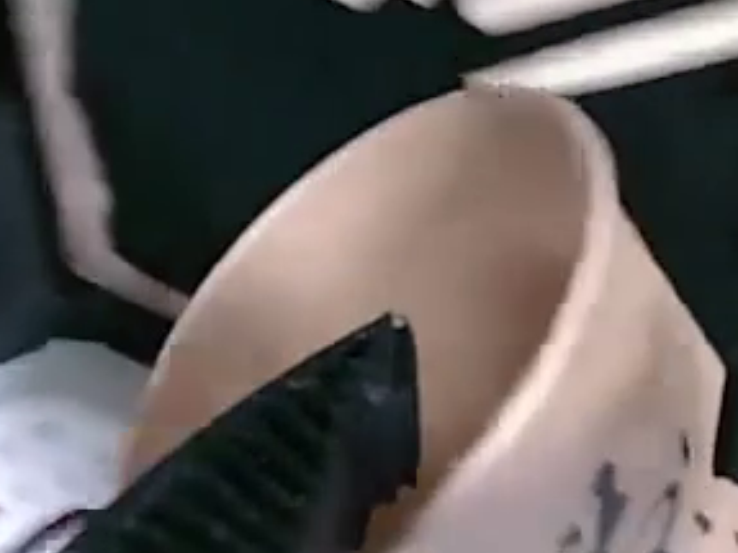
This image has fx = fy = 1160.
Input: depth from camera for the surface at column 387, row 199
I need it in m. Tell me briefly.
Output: In this image, the depth of the surface at column 387, row 199 is roughly 0.179 m.
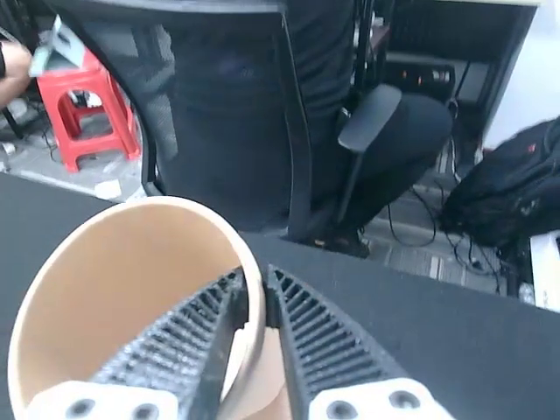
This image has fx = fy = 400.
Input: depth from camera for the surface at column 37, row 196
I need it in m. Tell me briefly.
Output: In this image, the depth of the surface at column 37, row 196 is roughly 0.512 m.
